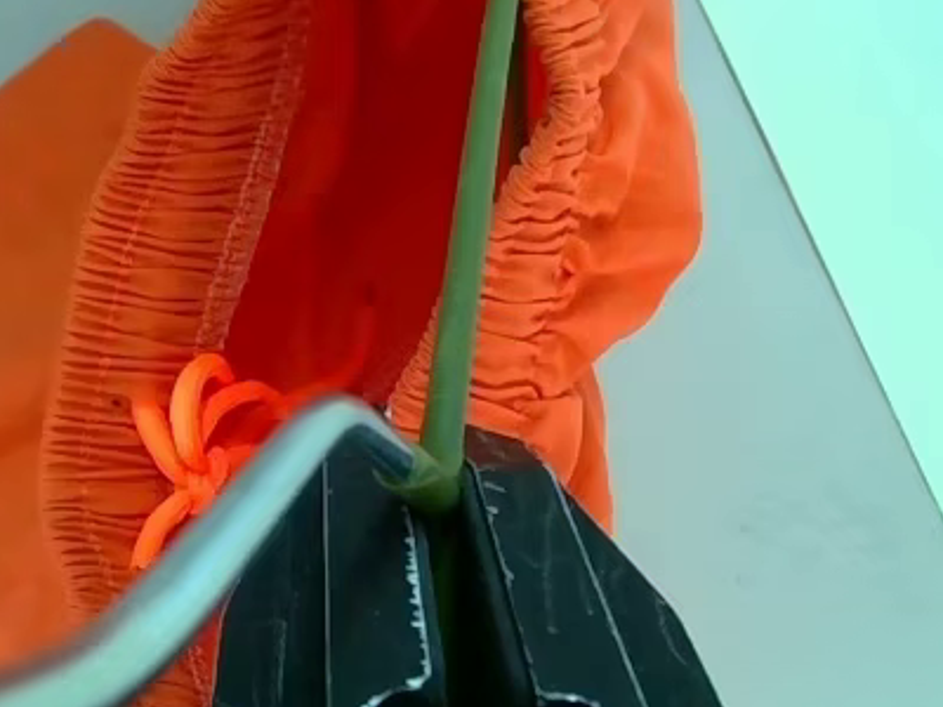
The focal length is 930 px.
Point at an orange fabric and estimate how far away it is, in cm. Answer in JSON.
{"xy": [208, 253], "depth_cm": 16.0}
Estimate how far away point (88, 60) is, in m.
0.286
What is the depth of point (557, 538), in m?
0.071
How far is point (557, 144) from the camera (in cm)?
11.5
